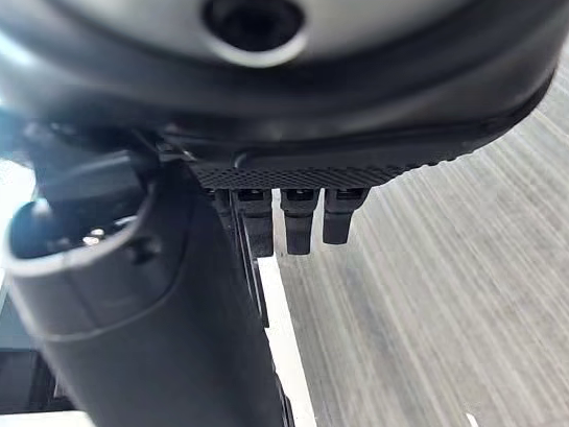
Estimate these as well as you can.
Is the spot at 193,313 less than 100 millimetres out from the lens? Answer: Yes.
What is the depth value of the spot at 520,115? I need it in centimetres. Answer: About 6.5 centimetres from the camera.
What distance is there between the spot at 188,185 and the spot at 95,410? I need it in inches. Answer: Around 1.8 inches, point to point.
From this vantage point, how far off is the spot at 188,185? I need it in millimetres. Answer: Maybe 61 millimetres.
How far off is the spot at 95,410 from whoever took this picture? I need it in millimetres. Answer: Roughly 57 millimetres.
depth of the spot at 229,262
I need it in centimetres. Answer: The depth is 6.8 centimetres.
